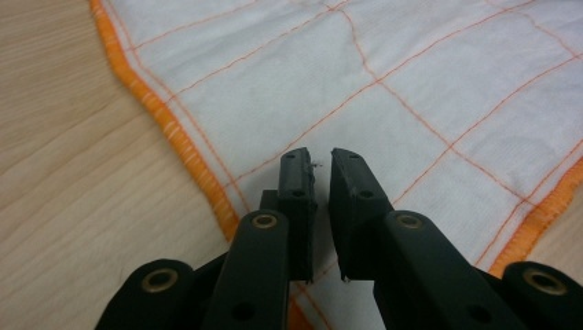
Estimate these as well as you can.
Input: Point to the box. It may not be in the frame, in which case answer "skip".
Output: skip
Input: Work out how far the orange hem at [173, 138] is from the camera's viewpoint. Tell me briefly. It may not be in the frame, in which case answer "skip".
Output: Somewhere near 0.125 m.
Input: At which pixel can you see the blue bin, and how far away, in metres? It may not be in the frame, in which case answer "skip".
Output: skip
